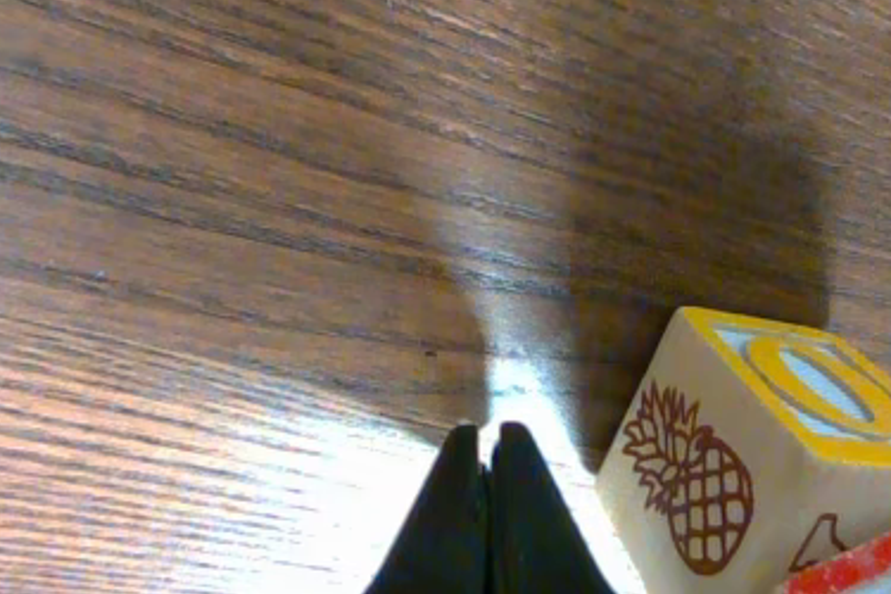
[request] From where this photo was taken, how far away is the yellow-marked cube at (782,455)? No need to be exact.
[reply] approximately 8 cm
[request] Q: lateral offset of the yellow-marked cube at (782,455) from the end effector's fingertips. No need to be exact.
[reply] right by 3 cm
[request] vertical offset, wrist-cam image, gripper line to the yellow-marked cube at (782,455)
No need to be exact.
[reply] up by 1 cm
